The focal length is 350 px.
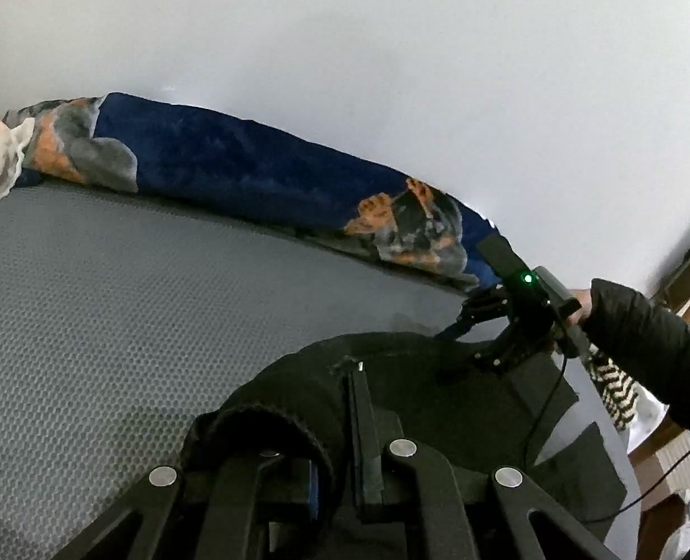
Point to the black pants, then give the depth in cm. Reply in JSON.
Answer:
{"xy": [444, 375], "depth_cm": 34.8}

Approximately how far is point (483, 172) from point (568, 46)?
0.282 m

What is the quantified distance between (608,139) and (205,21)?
2.431 feet

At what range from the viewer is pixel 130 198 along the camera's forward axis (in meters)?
0.321

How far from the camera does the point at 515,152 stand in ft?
1.677

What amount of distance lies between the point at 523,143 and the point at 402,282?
323 mm

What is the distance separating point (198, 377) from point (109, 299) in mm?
101

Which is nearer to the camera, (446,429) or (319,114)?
(446,429)

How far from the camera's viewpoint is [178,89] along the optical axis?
1.052 feet

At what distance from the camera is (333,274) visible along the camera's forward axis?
1.470ft

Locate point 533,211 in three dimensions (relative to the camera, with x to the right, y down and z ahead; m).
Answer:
(0.383, -0.141, 0.619)

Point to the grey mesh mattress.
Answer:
(79, 314)

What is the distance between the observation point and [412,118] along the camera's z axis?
433mm

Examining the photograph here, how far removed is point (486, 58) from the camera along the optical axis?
380 mm

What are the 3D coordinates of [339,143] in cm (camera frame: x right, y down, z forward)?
(-0.7, -18.2, 43.4)

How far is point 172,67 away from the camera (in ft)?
0.981

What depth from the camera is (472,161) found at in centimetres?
50.7

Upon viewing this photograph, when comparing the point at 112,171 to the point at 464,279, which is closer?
the point at 112,171

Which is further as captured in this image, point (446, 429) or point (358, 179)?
point (358, 179)
